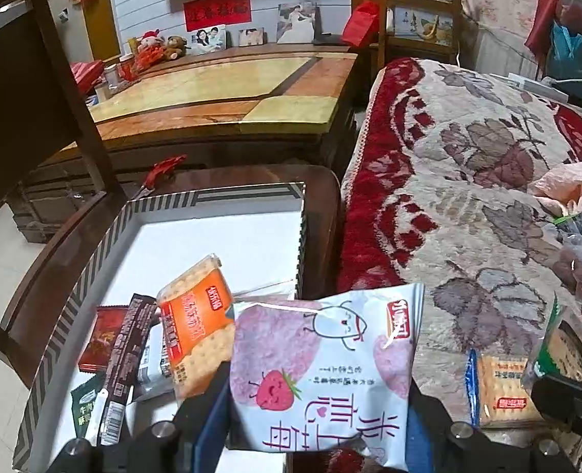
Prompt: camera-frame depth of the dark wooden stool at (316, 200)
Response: 37.5 cm

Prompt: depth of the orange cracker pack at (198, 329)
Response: 19.1 cm

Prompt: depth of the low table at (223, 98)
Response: 71.9 cm

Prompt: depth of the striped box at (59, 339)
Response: 22.5 cm

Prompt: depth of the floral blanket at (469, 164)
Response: 44.8 cm

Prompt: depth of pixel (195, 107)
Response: 68.8 cm

